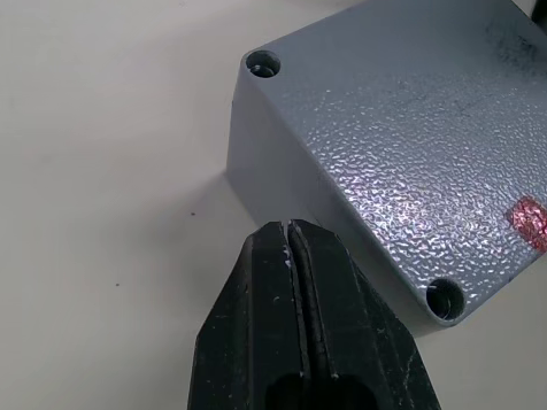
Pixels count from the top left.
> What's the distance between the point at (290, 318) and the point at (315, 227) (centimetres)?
Close to 2.9 centimetres.
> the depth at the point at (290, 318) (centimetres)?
Around 6.4 centimetres.
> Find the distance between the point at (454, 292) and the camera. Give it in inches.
The camera is 3.7 inches from the point at (454, 292).
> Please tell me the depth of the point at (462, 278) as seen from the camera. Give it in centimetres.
I'd estimate 9.4 centimetres.
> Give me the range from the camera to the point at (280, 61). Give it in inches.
Around 4.1 inches.
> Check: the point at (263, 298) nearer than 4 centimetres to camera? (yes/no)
no
